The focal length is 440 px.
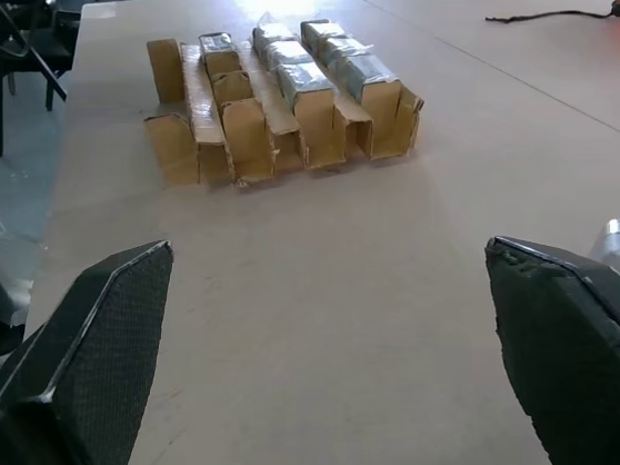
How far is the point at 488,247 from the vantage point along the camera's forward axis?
9.9 cm

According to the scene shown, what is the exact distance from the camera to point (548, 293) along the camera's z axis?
0.248 feet

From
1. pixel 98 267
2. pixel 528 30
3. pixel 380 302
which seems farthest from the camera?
pixel 528 30

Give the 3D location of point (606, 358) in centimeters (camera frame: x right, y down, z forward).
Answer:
(4.1, 1.7, 6.3)

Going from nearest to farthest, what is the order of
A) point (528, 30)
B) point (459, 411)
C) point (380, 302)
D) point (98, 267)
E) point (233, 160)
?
point (98, 267) < point (459, 411) < point (380, 302) < point (233, 160) < point (528, 30)

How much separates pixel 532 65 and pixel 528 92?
0.203 ft

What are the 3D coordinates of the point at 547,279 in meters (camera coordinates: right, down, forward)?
(0.040, 0.008, 0.076)

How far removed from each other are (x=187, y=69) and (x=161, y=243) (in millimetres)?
279

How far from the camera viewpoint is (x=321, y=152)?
0.287 metres

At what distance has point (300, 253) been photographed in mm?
227

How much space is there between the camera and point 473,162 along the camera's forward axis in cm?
28.7

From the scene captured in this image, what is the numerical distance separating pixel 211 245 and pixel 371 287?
0.086m

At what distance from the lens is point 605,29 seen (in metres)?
0.468

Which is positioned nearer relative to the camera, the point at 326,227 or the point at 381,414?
the point at 381,414

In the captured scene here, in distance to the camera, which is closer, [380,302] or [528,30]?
[380,302]

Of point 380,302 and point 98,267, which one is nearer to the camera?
point 98,267

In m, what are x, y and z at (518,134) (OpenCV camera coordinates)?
(0.145, -0.069, 0.313)

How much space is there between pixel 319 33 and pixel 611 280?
338 millimetres

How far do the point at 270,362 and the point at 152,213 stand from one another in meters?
0.125

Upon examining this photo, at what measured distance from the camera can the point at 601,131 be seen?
31.1 centimetres

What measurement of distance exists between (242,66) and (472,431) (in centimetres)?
28.7

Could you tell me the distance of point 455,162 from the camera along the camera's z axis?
28.7cm

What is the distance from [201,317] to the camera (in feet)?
0.640
